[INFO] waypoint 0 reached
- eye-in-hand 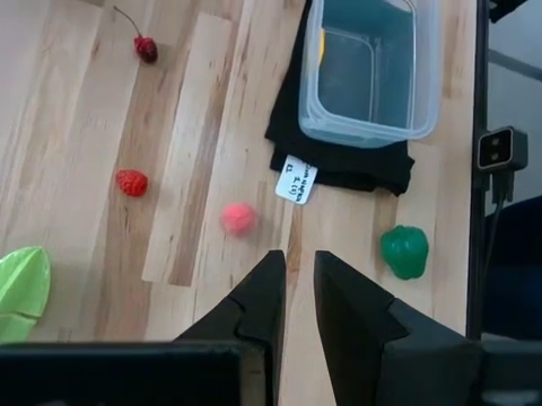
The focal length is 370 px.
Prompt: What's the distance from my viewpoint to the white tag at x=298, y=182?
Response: 381 millimetres

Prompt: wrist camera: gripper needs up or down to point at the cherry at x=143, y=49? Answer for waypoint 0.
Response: up

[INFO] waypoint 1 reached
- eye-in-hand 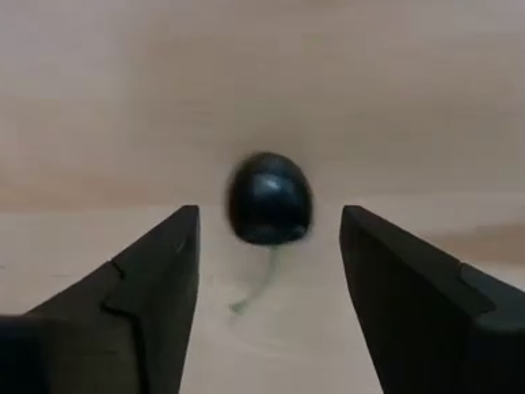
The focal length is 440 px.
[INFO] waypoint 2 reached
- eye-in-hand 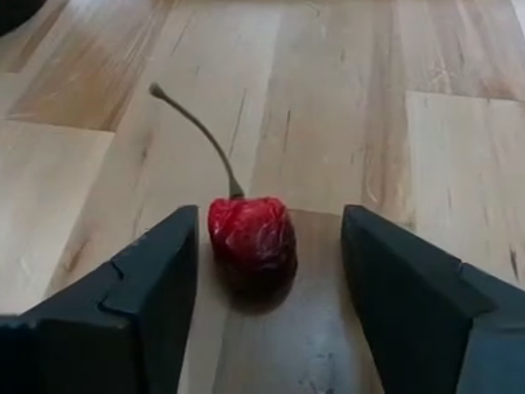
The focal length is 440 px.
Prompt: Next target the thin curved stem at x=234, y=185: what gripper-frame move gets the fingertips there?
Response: left by 11 millimetres / up by 4 millimetres / forward by 16 millimetres

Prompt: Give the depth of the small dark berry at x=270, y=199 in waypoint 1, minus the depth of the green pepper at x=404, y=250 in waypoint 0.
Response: -246 millimetres

